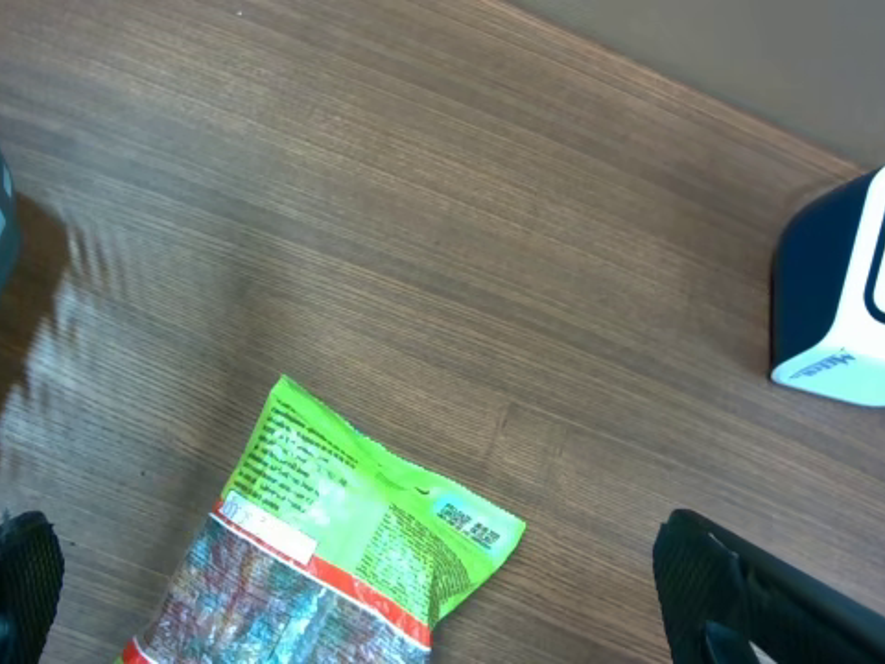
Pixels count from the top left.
* **the snack bag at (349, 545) lateral position vs fingertips:** left: 0.4 cm
